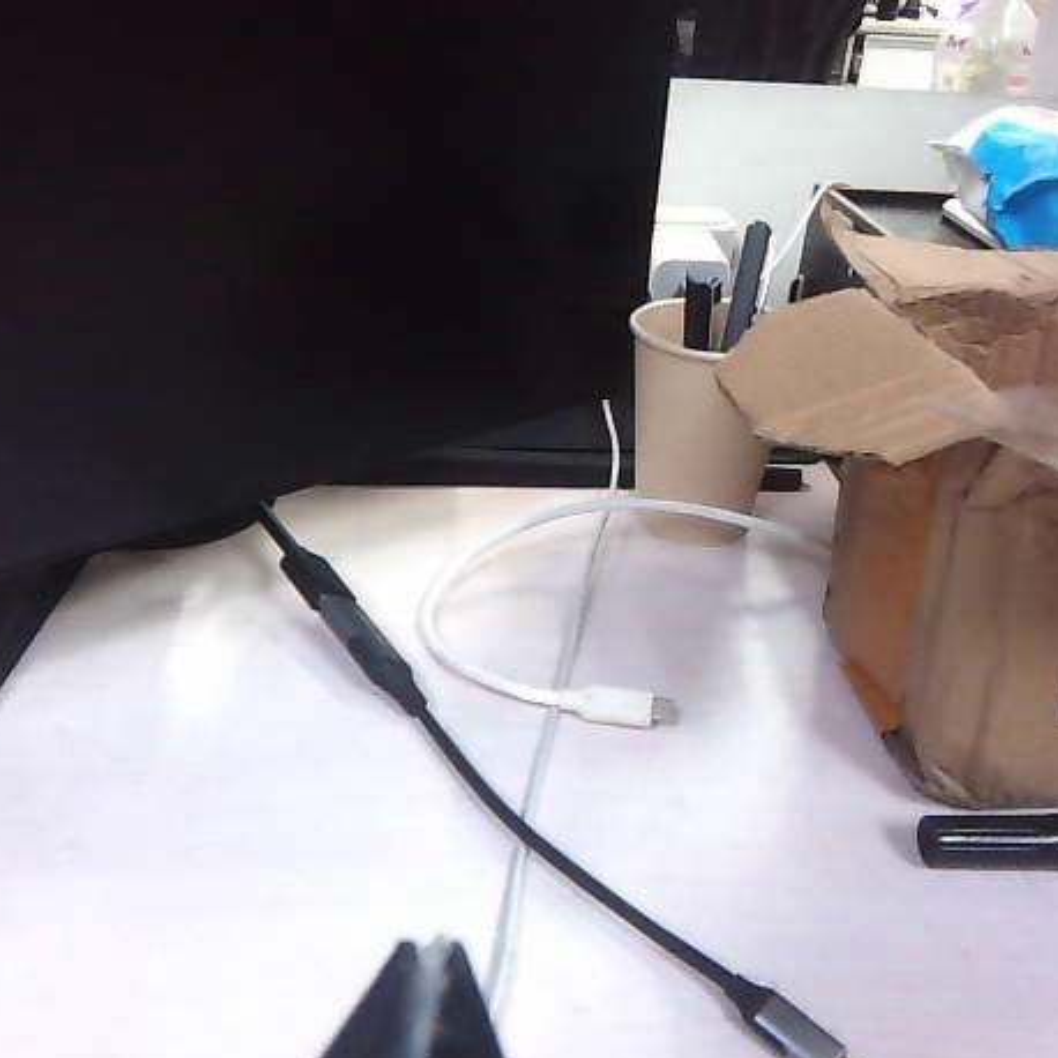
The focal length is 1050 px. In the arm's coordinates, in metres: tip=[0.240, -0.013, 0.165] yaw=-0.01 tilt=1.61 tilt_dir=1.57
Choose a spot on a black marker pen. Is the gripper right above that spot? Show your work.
Black marker pen: at (1029, 842)
Spot straight below the gripper: below the picture
Gap right in the picture ~ 0.155 m
Gap up in the picture ~ 0.168 m
Picture right, in the arm's axes = (cos(yaw), sin(yaw)) = (cos(-0.01), sin(-0.01)) = (1.000, -0.010)
Picture up, in the arm's axes = (-sin(yaw), cos(yaw)) = (0.010, 1.000)
Move = gap right * picture right + gap up * picture up = 0.155 * (1.000, -0.010) + 0.168 * (0.010, 1.000) = (0.157, 0.166) m
New position = tip + move = (0.240, -0.013) + (0.157, 0.166) = (0.397, 0.153) m
Distance to move = sqrt(0.157**2 + 0.166**2) = 0.228 m
Lined up (within 0.02 m)? 0.228 >= 0.02, so no
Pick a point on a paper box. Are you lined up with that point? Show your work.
Paper box: at (1042, 414)
Spot straight below the gripper: below the picture
Gap right in the picture ~ 0.130 m
Gap up in the picture ~ 0.178 m
Picture right, in the arm's axes = (cos(yaw), sin(yaw)) = (cos(-0.01), sin(-0.01)) = (1.000, -0.010)
Picture up, in the arm's axes = (-sin(yaw), cos(yaw)) = (0.010, 1.000)
Move = gap right * picture right + gap up * picture up = 0.130 * (1.000, -0.010) + 0.178 * (0.010, 1.000) = (0.132, 0.177) m
New position = tip + move = (0.240, -0.013) + (0.132, 0.177) = (0.372, 0.164) m
Distance to move = sqrt(0.132**2 + 0.177**2) = 0.221 m
Lined up (within 0.02 m)? 0.221 >= 0.02, so no
